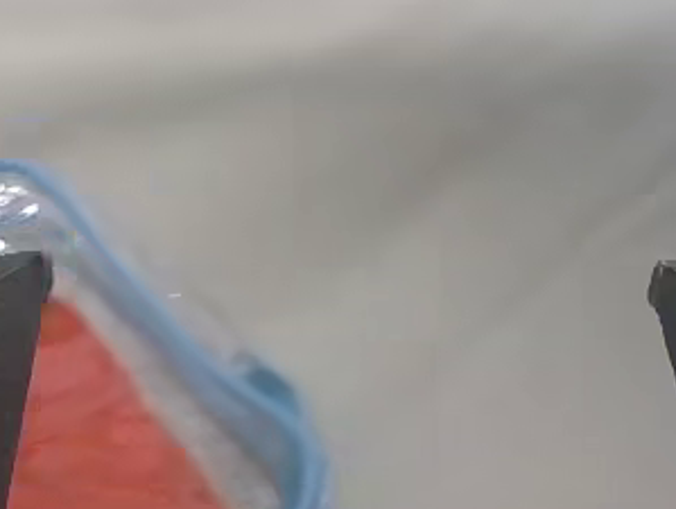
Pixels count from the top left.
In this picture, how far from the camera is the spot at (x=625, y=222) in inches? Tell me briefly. The depth of the spot at (x=625, y=222) is 12.2 in.
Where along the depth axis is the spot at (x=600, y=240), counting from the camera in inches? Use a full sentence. The spot at (x=600, y=240) has a depth from the camera of 11.9 in.
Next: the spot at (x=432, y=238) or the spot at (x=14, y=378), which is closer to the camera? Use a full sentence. Comparing the spot at (x=432, y=238) with the spot at (x=14, y=378), the nearer to the camera is the spot at (x=14, y=378).
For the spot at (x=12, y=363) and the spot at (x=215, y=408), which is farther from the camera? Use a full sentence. Out of the spot at (x=12, y=363) and the spot at (x=215, y=408), the one further from the camera is the spot at (x=215, y=408).
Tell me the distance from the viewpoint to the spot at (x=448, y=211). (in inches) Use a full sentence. Along the camera's viewing axis, the spot at (x=448, y=211) is 12.3 in out.
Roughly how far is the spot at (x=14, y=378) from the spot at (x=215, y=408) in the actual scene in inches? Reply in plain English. Straight-line distance, the spot at (x=14, y=378) to the spot at (x=215, y=408): 6.0 in.
